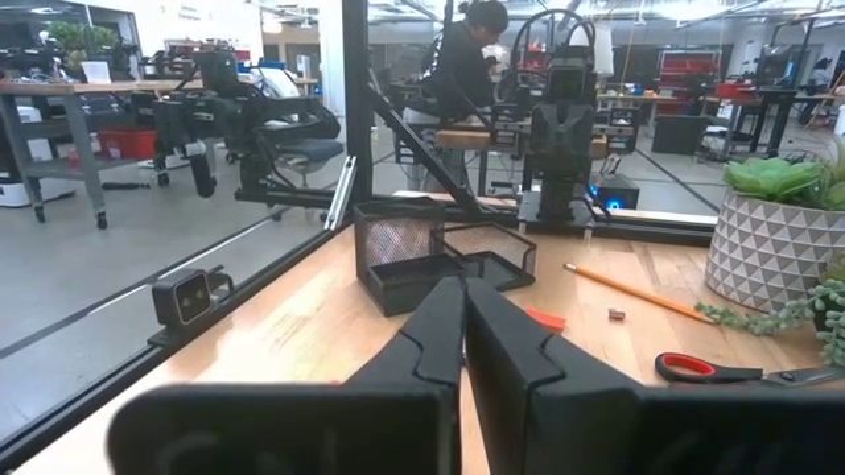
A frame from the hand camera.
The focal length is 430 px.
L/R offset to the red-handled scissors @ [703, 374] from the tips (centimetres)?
24.2 cm to the right, roughly.
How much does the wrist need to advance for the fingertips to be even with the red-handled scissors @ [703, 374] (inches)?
8.5 in.
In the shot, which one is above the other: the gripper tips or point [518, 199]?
Point [518, 199] appears above the gripper tips in the shot.
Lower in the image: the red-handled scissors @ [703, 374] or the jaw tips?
In the image, the red-handled scissors @ [703, 374] appears lower than the jaw tips.
